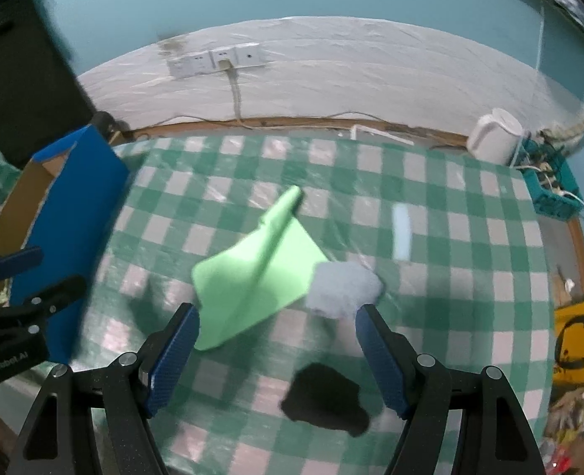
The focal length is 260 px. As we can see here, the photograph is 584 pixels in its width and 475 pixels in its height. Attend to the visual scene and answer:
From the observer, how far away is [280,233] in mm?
278

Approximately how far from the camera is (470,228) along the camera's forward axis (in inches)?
10.10

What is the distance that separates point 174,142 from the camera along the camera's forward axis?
33.3cm

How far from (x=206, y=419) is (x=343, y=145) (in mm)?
337

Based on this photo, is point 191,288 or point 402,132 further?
point 402,132

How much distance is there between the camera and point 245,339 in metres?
0.231

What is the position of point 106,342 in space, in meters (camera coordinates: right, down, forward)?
(-0.205, 0.118, 0.215)

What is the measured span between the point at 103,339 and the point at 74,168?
0.211 meters

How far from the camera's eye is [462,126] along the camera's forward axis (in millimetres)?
716

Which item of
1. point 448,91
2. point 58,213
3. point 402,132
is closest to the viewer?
point 58,213

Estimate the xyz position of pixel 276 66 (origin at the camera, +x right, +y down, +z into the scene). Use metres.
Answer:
(-0.041, -0.532, 0.677)

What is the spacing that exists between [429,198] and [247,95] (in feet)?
2.456

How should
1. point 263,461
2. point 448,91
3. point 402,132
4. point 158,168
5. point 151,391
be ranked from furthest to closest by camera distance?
1. point 402,132
2. point 448,91
3. point 158,168
4. point 263,461
5. point 151,391

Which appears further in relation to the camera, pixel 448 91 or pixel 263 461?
pixel 448 91

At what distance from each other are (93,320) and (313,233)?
0.910 ft

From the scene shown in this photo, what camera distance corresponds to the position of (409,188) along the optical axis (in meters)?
0.285

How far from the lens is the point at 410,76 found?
61.6cm

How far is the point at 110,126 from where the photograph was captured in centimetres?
82.5

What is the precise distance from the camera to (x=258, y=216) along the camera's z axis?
0.947ft

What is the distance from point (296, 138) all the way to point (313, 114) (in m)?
0.609

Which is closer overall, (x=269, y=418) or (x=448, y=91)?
(x=269, y=418)

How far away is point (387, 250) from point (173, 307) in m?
0.235

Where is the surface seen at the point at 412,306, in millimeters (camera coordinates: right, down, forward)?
(122, 68, 233)
